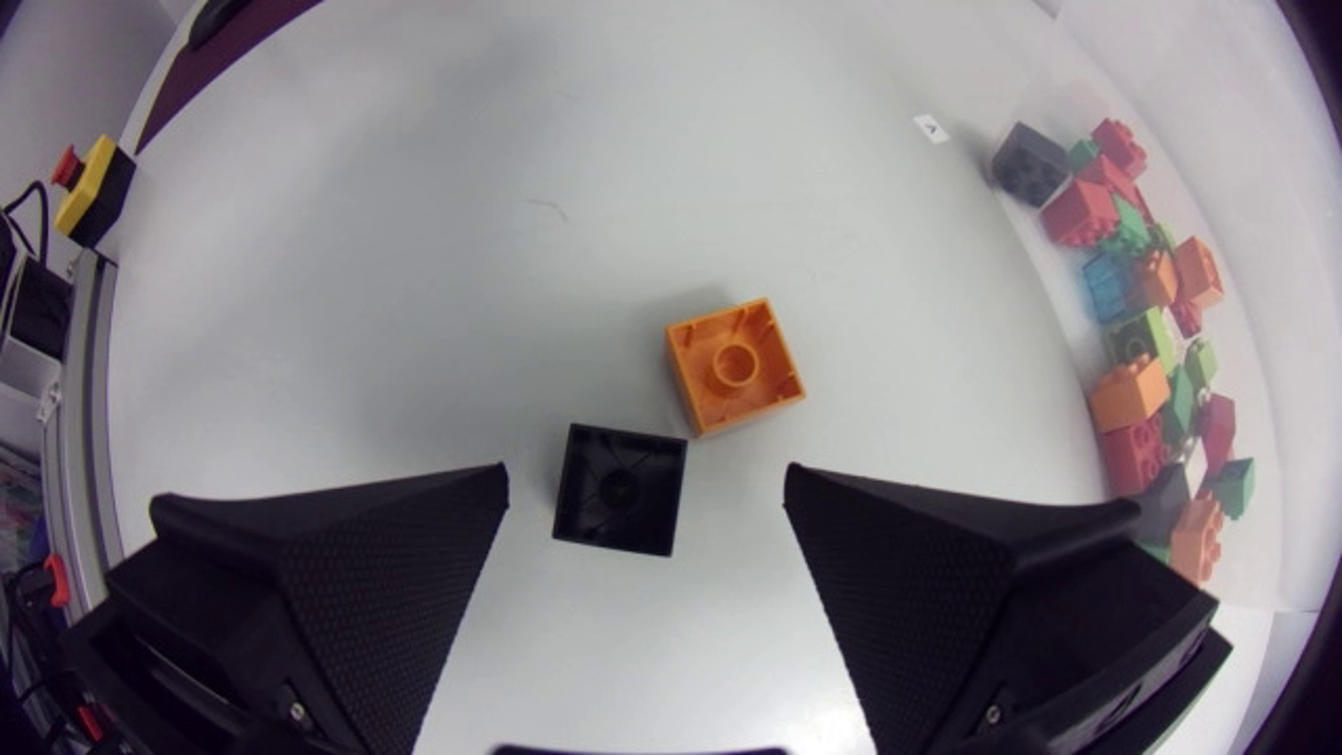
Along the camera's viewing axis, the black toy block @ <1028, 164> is 15.2 cm out.
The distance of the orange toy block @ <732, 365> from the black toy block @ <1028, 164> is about 17.1 cm.
